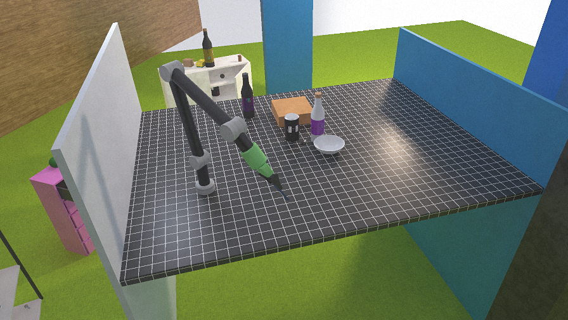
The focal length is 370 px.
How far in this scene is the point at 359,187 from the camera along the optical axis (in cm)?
142.8

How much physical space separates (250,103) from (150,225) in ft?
2.730

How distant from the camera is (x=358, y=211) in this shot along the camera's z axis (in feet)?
4.317

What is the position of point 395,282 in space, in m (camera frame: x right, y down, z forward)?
(0.641, 0.707, 2.149)

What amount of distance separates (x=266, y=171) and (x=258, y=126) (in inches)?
30.92

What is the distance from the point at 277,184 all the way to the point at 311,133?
0.631 metres

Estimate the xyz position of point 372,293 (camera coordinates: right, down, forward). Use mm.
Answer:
(498, 748, 2098)

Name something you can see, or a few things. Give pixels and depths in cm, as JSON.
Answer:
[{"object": "bowl", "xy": [329, 144], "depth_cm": 168.0}, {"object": "can", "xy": [291, 127], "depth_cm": 166.8}, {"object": "bottle", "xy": [317, 118], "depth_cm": 163.5}]

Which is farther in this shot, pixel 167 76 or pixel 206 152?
pixel 206 152

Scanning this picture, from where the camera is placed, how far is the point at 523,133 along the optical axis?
4.715ft

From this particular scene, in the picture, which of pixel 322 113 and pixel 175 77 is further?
pixel 322 113

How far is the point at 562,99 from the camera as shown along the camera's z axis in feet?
6.806

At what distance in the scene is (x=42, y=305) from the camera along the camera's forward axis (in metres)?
2.105

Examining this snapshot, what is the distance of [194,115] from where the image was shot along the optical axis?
6.486 ft

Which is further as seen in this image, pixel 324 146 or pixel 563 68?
pixel 563 68

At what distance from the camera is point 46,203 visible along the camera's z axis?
2.202m

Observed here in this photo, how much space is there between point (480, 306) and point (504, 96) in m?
1.062

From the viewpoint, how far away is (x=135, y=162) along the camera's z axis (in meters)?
1.620
